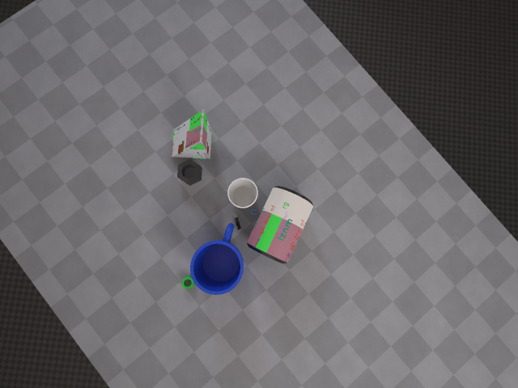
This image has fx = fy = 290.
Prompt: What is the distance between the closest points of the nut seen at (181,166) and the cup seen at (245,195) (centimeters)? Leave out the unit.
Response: 5.8

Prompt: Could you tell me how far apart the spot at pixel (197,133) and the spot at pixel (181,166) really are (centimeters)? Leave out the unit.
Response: 8.8

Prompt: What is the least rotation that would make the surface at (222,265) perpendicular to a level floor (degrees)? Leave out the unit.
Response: 90

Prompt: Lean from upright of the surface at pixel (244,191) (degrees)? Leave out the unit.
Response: 89

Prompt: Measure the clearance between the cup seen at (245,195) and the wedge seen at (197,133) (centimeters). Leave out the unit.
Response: 6.6

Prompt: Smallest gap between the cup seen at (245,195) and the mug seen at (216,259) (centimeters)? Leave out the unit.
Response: 2.8

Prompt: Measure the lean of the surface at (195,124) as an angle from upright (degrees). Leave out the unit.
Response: 35

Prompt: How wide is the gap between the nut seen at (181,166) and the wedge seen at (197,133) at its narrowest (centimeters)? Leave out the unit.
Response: 0.6

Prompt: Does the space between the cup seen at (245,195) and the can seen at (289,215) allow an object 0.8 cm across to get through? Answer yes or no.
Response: yes

